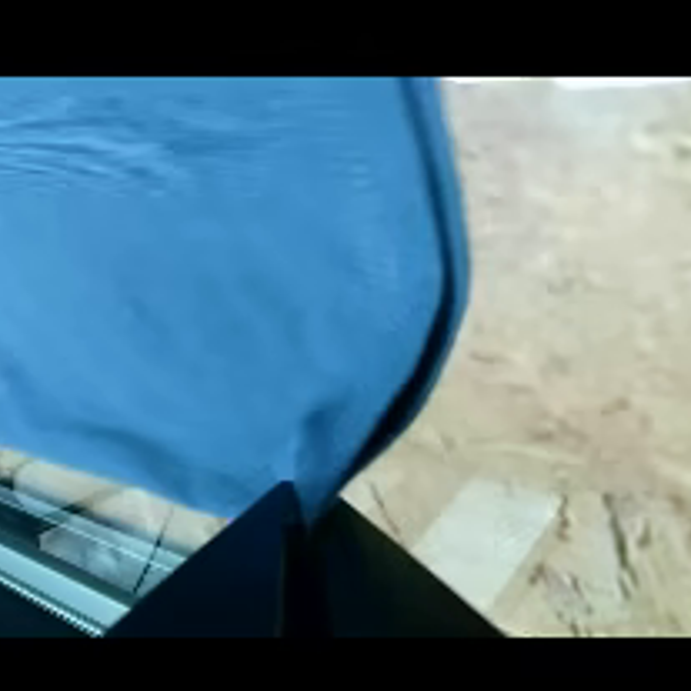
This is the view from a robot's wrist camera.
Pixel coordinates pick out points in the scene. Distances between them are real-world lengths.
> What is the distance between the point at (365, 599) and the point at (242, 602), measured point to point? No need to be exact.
0.02 m
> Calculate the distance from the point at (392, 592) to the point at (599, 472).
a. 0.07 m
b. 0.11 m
a
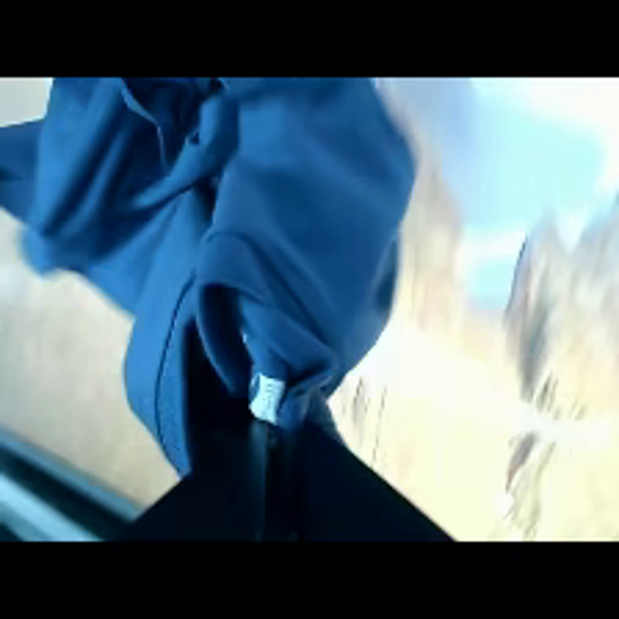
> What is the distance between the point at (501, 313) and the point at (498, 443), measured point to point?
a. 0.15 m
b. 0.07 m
b
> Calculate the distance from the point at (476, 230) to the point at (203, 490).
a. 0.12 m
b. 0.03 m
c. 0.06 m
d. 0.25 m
d
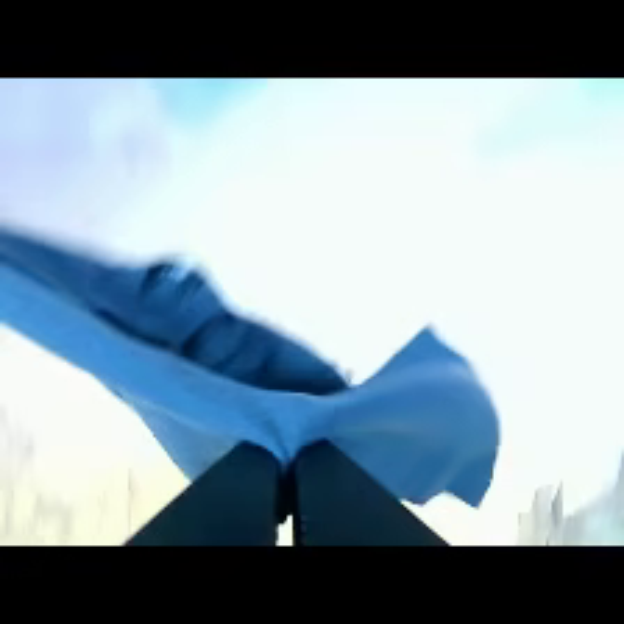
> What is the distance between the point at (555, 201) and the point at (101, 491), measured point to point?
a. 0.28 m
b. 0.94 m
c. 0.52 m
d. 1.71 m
c
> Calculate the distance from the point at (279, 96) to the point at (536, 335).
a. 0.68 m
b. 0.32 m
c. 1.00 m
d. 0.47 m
b
